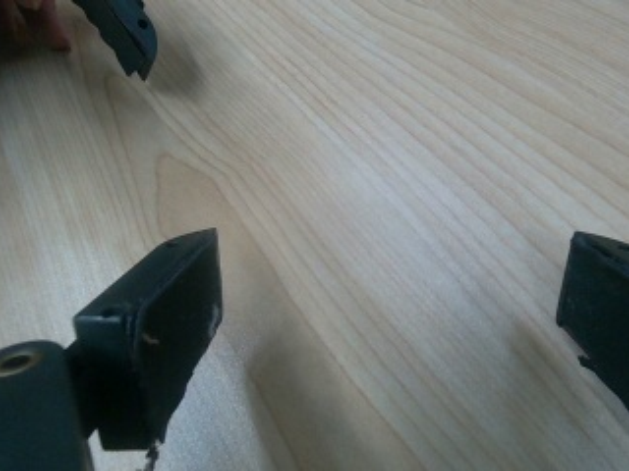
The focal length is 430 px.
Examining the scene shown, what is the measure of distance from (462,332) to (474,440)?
2.6 centimetres

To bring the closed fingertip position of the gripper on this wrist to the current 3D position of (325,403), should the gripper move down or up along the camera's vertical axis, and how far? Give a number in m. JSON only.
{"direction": "down", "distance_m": 0.033}

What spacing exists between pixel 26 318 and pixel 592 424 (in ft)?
0.50

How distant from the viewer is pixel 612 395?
0.316ft

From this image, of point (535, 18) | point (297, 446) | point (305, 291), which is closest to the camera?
point (297, 446)

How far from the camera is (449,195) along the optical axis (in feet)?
0.43

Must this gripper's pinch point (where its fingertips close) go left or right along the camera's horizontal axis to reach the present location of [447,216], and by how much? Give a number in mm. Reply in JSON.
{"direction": "right", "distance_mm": 23}

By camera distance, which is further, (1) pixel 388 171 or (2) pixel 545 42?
(2) pixel 545 42

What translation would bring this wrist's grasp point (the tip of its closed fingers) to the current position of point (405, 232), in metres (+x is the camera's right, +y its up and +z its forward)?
(0.010, 0.009, 0.016)

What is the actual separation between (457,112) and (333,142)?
4.6 cm

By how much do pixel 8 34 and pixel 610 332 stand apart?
0.840 feet

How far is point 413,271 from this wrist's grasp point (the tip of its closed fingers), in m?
0.01

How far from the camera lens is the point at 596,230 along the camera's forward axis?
119mm

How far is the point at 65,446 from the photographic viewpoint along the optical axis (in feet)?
0.16

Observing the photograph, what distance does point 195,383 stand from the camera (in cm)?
11.2

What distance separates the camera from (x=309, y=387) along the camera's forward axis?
0.11 metres

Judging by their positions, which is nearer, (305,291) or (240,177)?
(305,291)

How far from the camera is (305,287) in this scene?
0.402 ft

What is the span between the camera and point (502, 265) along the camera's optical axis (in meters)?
0.12

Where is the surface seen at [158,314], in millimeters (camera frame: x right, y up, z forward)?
(-25, -13, 70)

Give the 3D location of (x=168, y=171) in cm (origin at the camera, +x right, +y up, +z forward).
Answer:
(-5.0, 2.2, 15.2)

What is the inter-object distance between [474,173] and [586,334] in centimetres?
6.8

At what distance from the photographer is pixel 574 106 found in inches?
5.69

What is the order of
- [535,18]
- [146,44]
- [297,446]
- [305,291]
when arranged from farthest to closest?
[535,18], [146,44], [305,291], [297,446]

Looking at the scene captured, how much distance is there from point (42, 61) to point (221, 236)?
0.427ft

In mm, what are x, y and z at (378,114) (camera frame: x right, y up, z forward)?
(23, 44, 154)

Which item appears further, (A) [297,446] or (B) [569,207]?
(B) [569,207]
